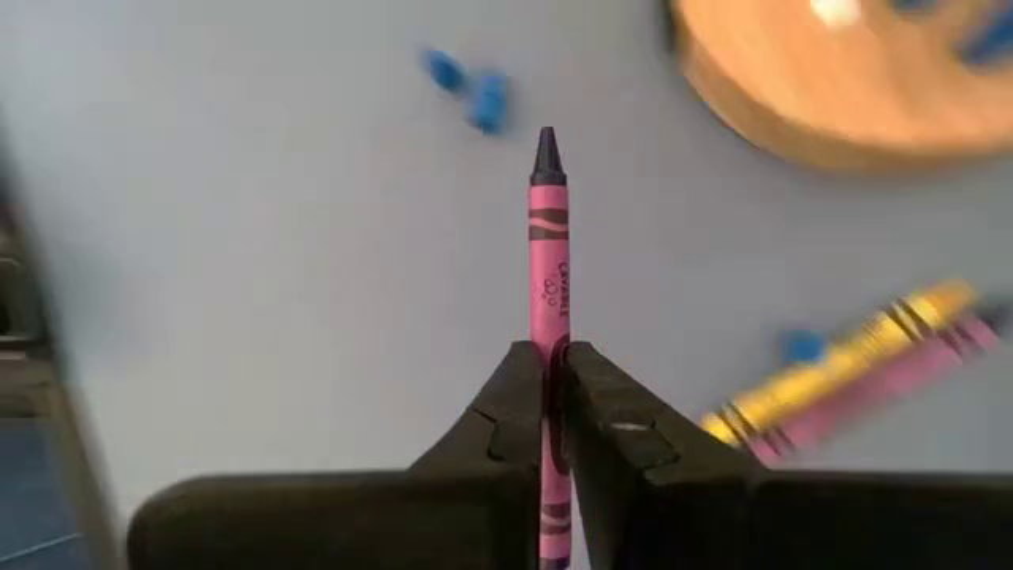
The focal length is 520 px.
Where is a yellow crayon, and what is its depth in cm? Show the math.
Pixel: (920, 314)
Edges: (831, 347), (851, 380)
Size in pixels = √((851 − 831)² + (380 − 347)²) = 39 px
True size ≈ 1.2 cm
Distance from the camera = focal length × true size ÷ size in pixels = 520 × 1.2 ÷ 39 = 16.0 cm
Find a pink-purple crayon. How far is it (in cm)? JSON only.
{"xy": [969, 339], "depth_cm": 15.7}
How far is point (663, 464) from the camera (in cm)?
6.0
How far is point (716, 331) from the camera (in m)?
0.179
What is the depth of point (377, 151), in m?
0.214
